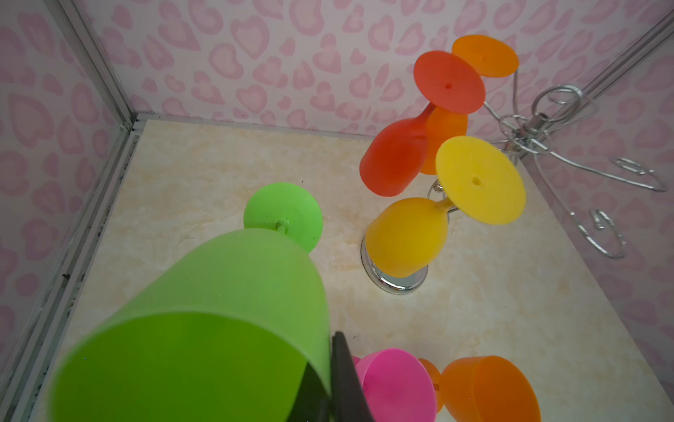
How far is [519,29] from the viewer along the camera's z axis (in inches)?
20.52

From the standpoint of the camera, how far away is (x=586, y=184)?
2.222 feet

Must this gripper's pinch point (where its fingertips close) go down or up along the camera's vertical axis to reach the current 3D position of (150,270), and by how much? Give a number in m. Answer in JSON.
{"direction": "down", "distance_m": 0.042}

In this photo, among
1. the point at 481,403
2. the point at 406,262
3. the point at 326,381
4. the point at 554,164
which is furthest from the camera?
the point at 554,164

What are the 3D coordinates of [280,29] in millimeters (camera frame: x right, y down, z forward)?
(-95, -340, 471)

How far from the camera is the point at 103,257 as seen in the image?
1.289ft

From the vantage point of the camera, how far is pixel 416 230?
24.6cm

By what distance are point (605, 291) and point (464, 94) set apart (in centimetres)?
79.6

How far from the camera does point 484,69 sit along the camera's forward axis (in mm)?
269

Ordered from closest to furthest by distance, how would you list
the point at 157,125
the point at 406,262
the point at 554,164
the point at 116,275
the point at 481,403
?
the point at 406,262 < the point at 481,403 < the point at 116,275 < the point at 157,125 < the point at 554,164

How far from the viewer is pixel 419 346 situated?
0.433m

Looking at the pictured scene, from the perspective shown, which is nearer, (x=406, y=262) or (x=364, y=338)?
(x=406, y=262)

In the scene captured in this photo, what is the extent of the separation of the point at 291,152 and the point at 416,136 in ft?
1.213

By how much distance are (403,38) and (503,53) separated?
11.65 inches

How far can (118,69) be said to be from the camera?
49.5 cm

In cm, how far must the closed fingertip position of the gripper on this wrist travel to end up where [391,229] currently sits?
19.3

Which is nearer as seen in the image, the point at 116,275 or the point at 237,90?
the point at 116,275

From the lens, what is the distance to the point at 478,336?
0.465 meters

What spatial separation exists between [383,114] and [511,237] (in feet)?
1.496

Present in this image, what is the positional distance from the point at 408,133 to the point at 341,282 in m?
0.286

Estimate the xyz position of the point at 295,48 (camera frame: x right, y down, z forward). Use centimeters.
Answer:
(-6.9, -32.3, 50.2)

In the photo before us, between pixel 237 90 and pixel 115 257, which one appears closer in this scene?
pixel 115 257

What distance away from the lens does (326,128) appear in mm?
678

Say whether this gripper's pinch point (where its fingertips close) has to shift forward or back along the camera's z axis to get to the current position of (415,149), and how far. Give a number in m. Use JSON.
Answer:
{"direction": "forward", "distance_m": 0.200}

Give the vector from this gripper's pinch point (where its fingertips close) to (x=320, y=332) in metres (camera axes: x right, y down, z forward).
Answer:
(-0.002, -0.015, -0.019)

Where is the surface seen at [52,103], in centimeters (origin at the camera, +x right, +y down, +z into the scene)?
(-46.8, -17.0, 39.8)

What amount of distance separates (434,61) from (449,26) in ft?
1.259
